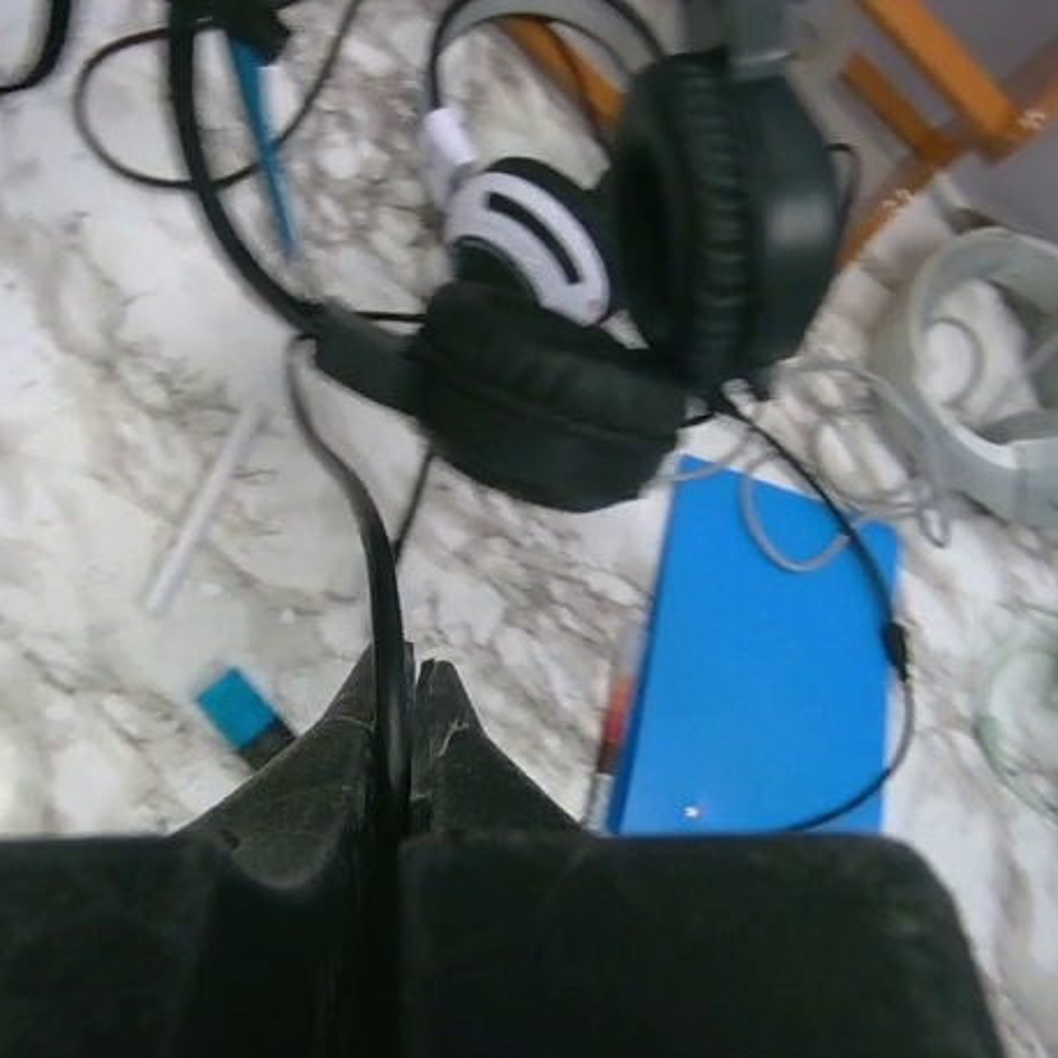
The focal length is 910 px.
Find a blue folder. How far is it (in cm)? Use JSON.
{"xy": [758, 721], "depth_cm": 51.8}
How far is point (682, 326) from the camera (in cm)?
28.1
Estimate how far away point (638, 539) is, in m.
0.531
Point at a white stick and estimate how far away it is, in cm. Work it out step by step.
Pixel: (199, 518)
Edge pixels: (150, 614), (255, 400)
Size in the image = sqrt((255 - 150)**2 + (614 - 400)**2) = 238 px
True size ~ 12.4 cm
Distance = focal length * true size / size in the image = 910 * 12.4 / 238 = 47.4 cm
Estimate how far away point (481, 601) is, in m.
0.500
